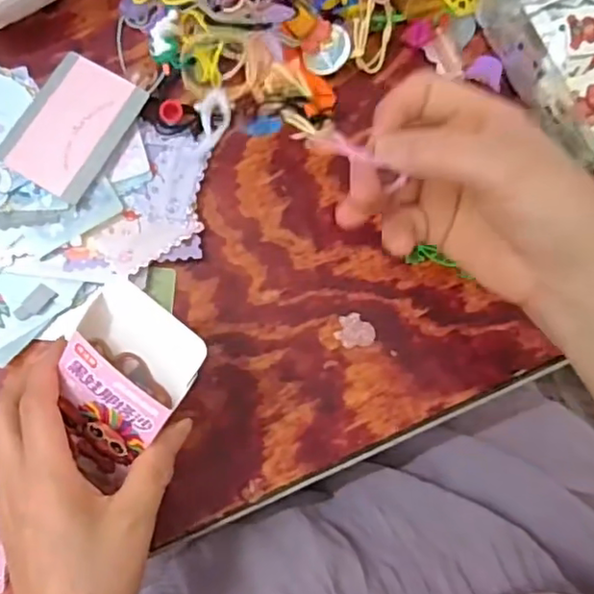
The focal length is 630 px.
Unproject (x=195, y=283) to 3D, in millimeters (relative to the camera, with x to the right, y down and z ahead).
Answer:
(-68, -9, 398)

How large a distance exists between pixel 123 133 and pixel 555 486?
0.362 meters

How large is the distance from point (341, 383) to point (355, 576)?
10.9 cm

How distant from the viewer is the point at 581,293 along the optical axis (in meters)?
0.307

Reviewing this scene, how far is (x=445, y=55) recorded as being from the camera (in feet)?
1.377

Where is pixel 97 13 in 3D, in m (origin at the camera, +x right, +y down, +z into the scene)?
(-0.137, -0.192, 0.407)

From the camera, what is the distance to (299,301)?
405mm

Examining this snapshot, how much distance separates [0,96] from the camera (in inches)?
14.95

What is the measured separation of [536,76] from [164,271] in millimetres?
249

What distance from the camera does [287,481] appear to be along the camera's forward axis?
0.395 m

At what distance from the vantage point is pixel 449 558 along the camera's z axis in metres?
0.371

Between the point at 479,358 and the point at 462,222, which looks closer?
the point at 462,222

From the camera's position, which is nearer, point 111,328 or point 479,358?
point 111,328

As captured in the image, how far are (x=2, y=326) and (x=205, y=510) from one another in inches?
6.74

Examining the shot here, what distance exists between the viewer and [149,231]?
1.270ft

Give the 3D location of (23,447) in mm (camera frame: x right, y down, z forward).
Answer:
(-138, 75, 298)

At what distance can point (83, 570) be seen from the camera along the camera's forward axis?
28.5cm

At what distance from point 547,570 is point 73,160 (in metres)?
0.360

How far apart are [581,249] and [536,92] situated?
0.498 ft

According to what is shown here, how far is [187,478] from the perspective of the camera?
39.7 centimetres
